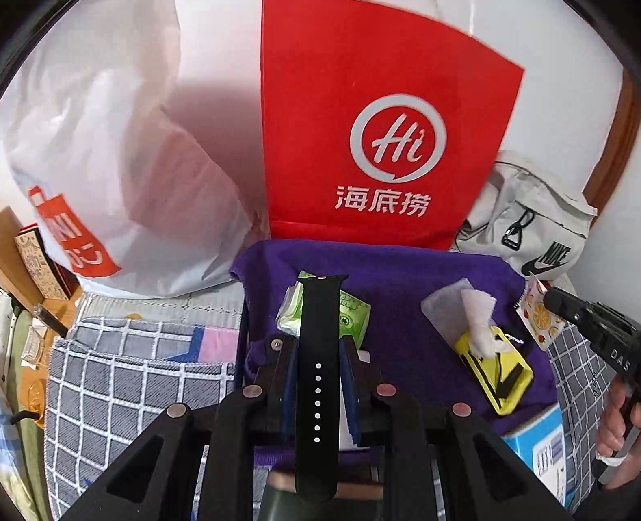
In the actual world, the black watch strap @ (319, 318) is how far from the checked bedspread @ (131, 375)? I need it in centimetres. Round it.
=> 21 cm
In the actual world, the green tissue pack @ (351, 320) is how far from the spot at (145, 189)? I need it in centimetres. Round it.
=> 20 cm
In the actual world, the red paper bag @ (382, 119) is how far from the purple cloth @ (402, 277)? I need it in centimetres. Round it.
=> 18 cm
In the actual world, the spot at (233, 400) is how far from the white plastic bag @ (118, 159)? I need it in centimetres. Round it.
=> 14 cm
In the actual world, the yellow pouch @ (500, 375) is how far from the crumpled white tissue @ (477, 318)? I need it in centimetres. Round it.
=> 7 cm
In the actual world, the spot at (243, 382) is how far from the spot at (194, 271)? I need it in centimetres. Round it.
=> 11 cm
